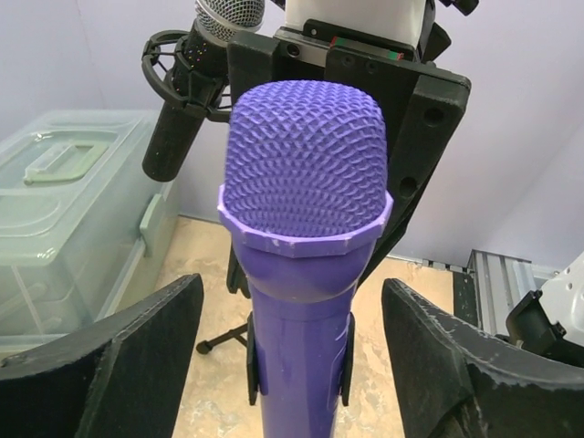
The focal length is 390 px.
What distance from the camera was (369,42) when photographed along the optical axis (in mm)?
162

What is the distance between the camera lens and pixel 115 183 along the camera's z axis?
480mm

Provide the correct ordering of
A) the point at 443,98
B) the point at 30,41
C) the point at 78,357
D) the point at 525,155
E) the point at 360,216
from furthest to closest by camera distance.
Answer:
the point at 30,41
the point at 525,155
the point at 443,98
the point at 360,216
the point at 78,357

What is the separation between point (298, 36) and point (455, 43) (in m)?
0.46

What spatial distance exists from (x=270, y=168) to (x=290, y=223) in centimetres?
1.4

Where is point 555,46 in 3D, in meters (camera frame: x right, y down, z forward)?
(0.347, -0.227, 0.498)

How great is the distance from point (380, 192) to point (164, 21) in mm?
686

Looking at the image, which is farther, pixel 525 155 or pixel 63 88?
pixel 63 88

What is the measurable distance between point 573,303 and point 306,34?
1.135ft

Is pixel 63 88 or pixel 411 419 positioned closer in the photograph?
pixel 411 419

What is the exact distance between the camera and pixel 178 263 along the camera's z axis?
66.9cm

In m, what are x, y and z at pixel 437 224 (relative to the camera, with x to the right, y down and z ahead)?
(0.259, 0.009, 0.687)

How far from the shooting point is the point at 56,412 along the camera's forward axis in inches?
2.57

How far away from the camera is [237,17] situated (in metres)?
0.28

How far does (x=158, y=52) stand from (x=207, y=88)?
5.1cm

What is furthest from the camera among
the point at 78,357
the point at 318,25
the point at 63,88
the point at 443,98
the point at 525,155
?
the point at 63,88

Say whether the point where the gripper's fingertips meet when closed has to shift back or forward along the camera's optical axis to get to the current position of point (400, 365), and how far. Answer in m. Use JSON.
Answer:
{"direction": "back", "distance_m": 0.029}

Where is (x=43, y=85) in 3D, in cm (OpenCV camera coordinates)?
(-41.0, -22.1, 66.5)

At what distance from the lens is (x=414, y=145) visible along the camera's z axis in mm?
157

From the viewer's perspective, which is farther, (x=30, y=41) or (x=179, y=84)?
(x=30, y=41)

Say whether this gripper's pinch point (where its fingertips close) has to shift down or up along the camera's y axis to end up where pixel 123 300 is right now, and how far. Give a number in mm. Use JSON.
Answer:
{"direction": "down", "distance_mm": 69}

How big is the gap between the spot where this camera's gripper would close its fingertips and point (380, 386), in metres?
0.39

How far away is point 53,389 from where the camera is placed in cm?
6.4

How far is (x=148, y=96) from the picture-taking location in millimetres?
744

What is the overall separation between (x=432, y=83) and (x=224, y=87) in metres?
0.22

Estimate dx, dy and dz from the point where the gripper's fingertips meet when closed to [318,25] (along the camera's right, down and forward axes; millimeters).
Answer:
(11, -107, 17)

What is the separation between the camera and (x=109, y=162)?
50.2 centimetres
